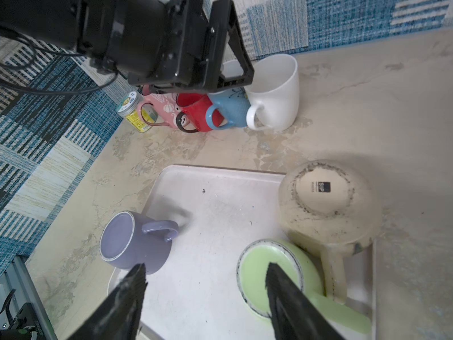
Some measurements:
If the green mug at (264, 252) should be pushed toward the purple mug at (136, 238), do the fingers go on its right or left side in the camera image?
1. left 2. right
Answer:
2.
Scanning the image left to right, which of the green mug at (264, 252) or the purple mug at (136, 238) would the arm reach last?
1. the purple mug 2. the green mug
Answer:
2.
